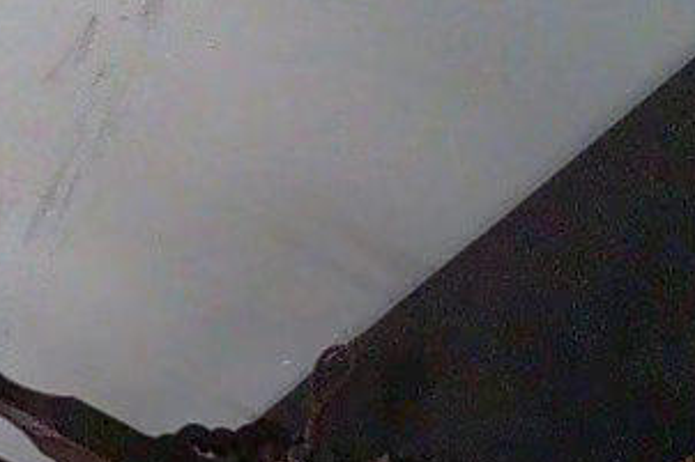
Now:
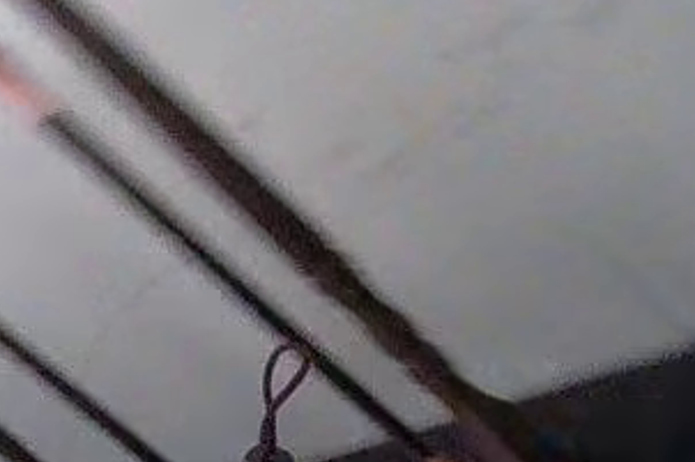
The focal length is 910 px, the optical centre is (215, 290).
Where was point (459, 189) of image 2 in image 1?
[121, 207]
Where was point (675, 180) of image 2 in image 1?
[300, 147]
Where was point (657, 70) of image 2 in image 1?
[231, 44]
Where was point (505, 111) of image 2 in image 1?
[123, 119]
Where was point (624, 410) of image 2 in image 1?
[346, 387]
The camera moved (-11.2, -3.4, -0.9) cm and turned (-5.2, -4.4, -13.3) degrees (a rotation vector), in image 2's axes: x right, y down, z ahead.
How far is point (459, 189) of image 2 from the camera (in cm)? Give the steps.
Match in image 1: (121, 207)
Lens distortion: small
Corrected for the turn = (121, 207) rotated by (5.2, 4.4, 13.3) degrees = (221, 112)
Parallax in x = 221 - 459 = -238 px
Pixels from centre = 221 - 215 = 6 px
Depth = (focal length · move right - pixels from centre · move ahead) / parallax = (910 · (-11.2) - 6 · (-0.9)) / (-238) = (-10192 - (-5.4)) / (-238) = -10186.6 / (-238) = 42.8 cm
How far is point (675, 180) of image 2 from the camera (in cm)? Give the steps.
Match in image 1: (300, 147)
Lens distortion: small
Corrected for the turn = (300, 147) rotated by (5.2, 4.4, 13.3) degrees = (414, 92)
Parallax in x = 414 - 675 = -261 px
Pixels from centre = 414 - 215 = 199 px
Depth = (focal length · move right - pixels from centre · move ahead) / parallax = (910 · (-11.2) - 199 · (-0.9)) / (-261) = (-10192 - (-179.1)) / (-261) = -10012.9 / (-261) = 38.4 cm
